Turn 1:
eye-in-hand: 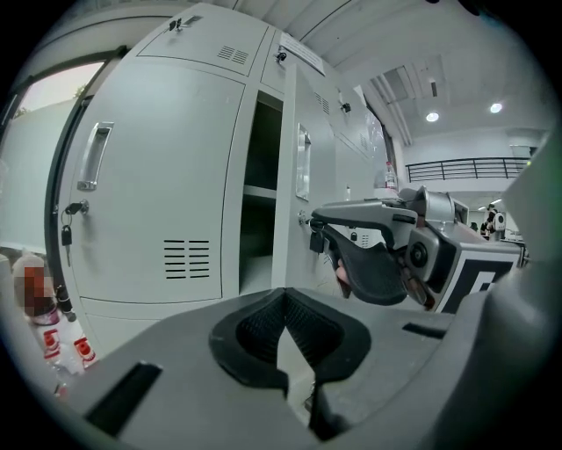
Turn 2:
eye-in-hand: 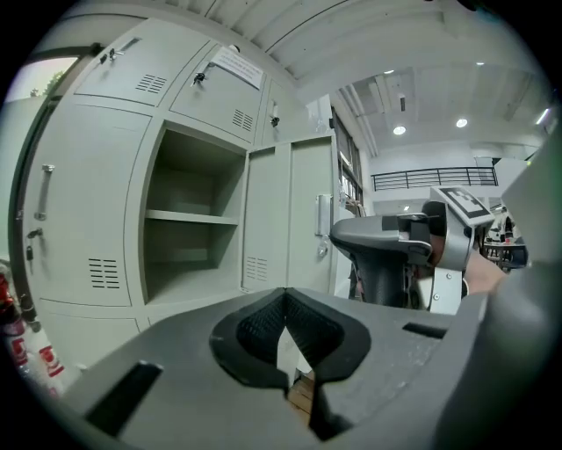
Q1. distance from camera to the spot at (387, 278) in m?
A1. 0.114m.

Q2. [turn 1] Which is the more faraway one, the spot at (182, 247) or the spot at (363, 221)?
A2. The spot at (182, 247).

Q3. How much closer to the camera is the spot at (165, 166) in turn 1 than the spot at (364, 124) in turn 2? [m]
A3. 3.568m.

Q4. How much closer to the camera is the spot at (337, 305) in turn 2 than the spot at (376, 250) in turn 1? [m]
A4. 0.036m.

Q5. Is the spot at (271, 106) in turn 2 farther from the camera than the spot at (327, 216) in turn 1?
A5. Yes.

